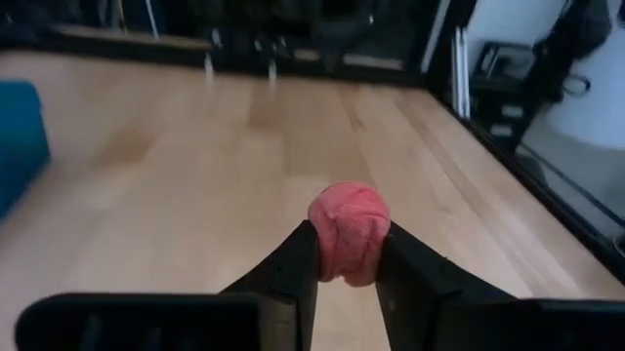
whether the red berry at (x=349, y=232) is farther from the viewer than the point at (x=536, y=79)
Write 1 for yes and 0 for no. 0
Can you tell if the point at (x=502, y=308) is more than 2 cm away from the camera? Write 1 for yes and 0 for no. 1
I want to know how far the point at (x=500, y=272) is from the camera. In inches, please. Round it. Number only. 10
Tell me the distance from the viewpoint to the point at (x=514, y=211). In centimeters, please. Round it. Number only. 32
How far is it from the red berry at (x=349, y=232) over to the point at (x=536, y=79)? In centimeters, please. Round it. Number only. 72
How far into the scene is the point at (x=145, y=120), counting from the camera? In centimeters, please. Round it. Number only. 38
